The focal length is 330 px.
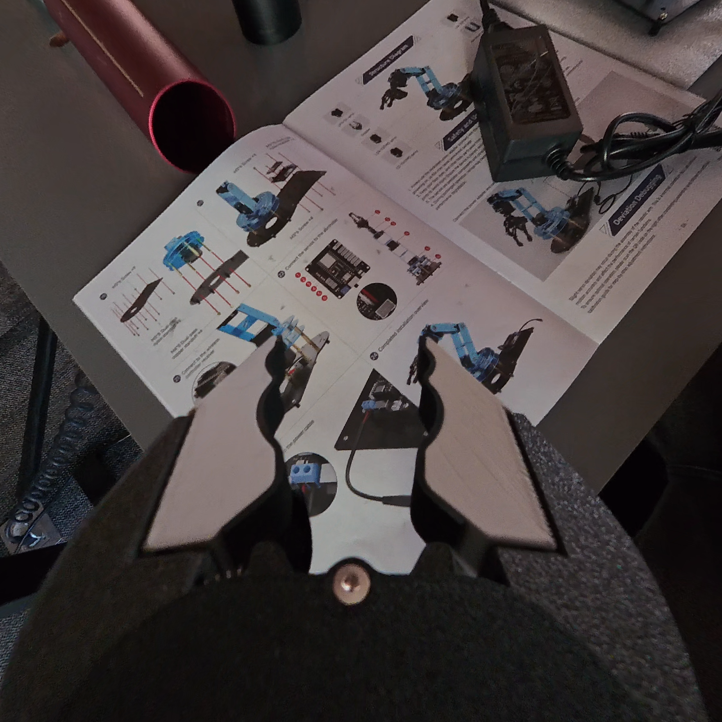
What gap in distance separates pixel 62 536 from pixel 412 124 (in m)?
1.226

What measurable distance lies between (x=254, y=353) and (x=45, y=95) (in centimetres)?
39.3

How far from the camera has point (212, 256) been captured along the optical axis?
233 millimetres

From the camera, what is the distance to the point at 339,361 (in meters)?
0.204

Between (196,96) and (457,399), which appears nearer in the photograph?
(457,399)

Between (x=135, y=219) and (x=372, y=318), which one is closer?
(x=372, y=318)

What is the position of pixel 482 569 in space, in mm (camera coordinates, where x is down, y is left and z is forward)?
(41, -24, 65)

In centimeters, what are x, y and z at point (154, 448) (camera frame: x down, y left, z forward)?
(2.1, 5.0, 7.9)

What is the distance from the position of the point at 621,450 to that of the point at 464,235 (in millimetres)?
159

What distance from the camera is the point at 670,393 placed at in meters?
0.190

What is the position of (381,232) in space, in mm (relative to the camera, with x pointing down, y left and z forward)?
(-88, -14, 227)

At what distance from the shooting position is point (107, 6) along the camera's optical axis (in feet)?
0.788

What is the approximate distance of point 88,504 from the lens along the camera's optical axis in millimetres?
881

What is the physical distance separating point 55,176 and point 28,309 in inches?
46.23

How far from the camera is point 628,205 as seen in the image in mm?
228

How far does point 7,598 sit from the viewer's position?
49.0cm

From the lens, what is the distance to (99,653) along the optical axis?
45mm

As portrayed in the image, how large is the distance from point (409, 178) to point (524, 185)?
0.266 feet

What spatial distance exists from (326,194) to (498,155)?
0.391ft

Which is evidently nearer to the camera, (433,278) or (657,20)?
(433,278)

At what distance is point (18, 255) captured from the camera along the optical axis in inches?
9.87

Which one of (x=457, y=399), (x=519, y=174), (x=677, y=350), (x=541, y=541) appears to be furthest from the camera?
(x=519, y=174)

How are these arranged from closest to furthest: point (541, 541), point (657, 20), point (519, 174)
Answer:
point (541, 541) < point (519, 174) < point (657, 20)
